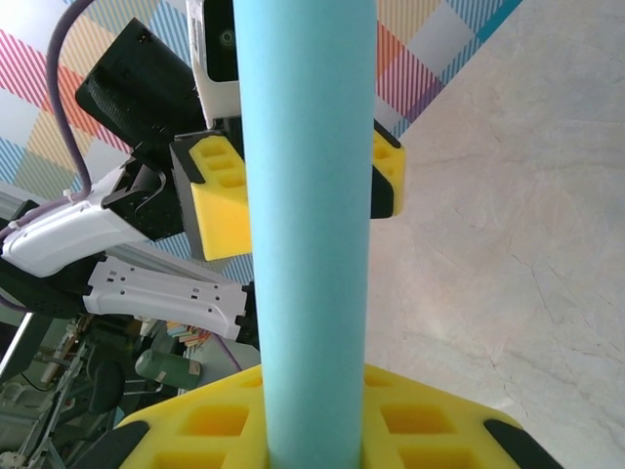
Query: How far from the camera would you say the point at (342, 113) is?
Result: About 1.7 inches.
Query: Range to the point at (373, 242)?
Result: That's 23.7 inches.
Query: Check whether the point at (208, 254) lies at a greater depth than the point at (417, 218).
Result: no
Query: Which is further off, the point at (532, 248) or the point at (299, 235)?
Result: The point at (532, 248) is the farther one.
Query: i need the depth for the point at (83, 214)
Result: 13.5 inches, roughly.
